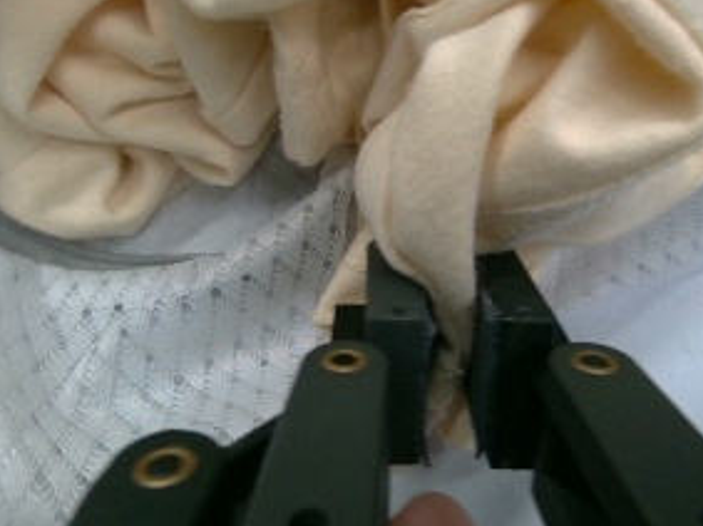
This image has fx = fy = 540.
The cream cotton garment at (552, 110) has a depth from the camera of 7.8 centimetres.
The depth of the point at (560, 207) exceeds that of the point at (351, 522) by 3.7 centimetres.
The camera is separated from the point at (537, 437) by 8.0 centimetres.
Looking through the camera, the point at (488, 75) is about 7.6 centimetres away.
